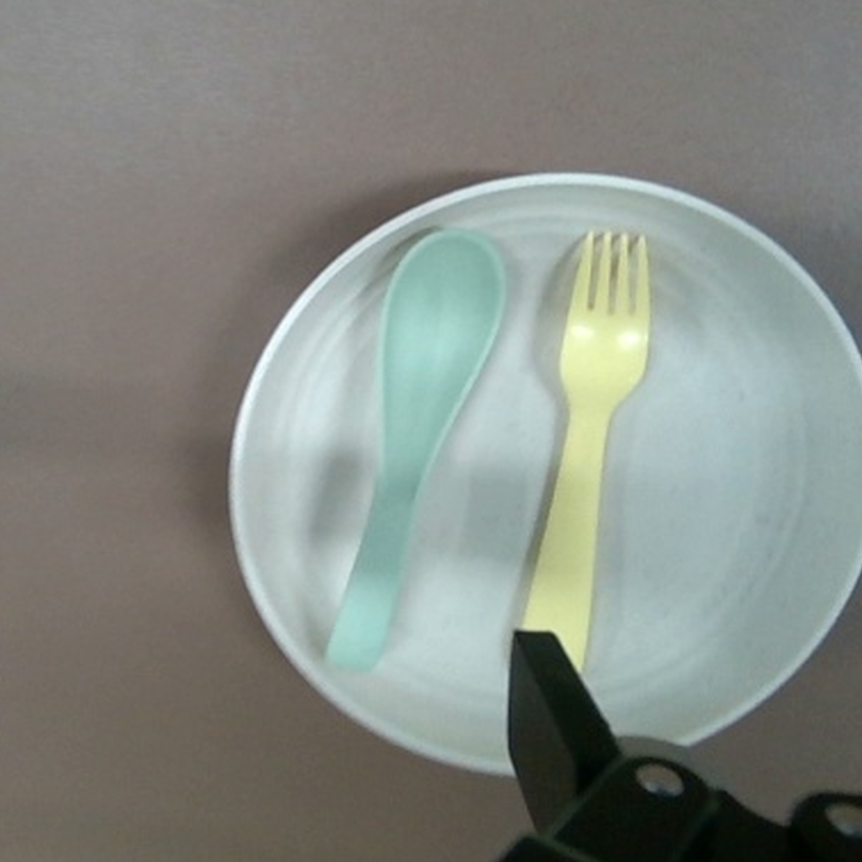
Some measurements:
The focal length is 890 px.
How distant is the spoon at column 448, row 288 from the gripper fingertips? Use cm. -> 14.7 centimetres
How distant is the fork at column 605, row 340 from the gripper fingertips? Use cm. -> 16.6 centimetres
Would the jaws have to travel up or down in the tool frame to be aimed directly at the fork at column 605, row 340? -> up
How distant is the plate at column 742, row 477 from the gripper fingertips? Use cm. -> 20.4 centimetres
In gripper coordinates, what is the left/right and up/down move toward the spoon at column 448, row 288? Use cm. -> right: 5.4 centimetres, up: 7.0 centimetres
